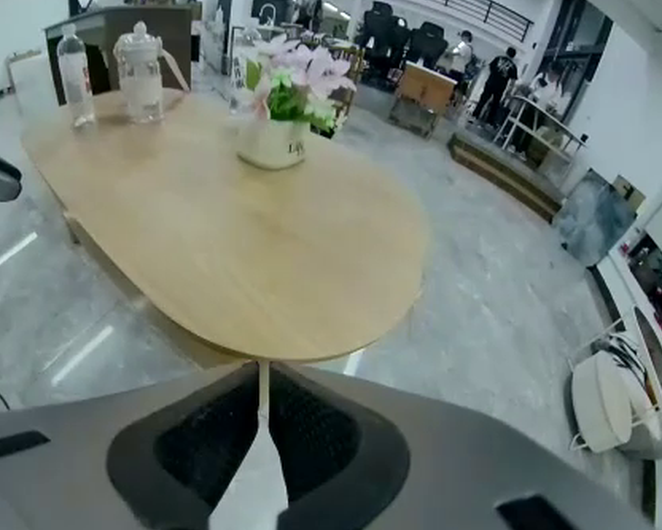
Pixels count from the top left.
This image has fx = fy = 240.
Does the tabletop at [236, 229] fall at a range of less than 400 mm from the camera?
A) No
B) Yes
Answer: B
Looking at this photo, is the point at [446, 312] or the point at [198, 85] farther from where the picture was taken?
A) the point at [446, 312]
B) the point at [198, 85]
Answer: B
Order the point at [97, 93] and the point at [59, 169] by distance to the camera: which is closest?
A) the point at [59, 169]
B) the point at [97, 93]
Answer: A
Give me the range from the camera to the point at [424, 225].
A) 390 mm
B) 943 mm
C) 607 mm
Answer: A
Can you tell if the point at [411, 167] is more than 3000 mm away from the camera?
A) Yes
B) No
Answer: B
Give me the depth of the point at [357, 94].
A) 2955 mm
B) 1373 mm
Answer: A
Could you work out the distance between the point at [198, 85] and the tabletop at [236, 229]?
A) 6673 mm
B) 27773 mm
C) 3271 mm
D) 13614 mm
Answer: C
